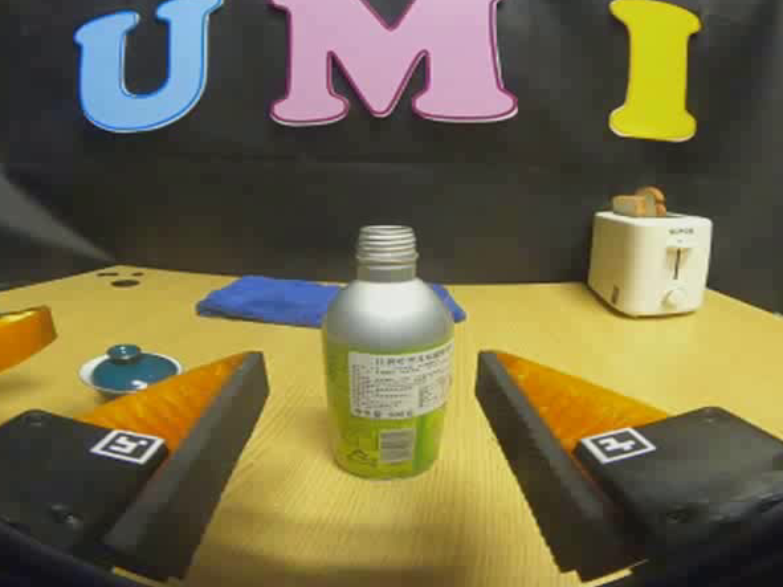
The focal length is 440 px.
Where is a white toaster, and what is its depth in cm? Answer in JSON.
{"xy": [649, 261], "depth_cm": 45.6}
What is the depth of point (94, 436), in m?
0.07
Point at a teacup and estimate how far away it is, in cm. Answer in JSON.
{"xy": [129, 369], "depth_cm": 27.8}
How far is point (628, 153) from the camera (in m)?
0.58
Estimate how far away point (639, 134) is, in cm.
57.0
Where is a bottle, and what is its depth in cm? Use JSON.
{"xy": [386, 354], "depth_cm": 19.6}
